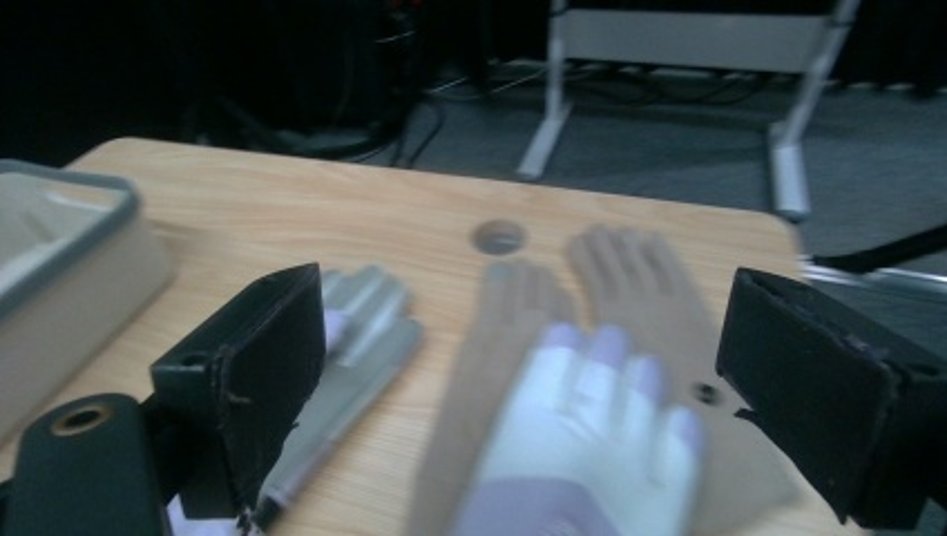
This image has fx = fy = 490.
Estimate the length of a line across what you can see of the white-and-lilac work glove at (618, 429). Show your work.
True size: about 12.1 cm
Edges: (494, 429), (702, 429)
Apparent size = 702 - 494 = 208 px
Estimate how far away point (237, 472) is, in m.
0.065
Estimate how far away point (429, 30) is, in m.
1.874
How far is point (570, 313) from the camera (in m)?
0.374
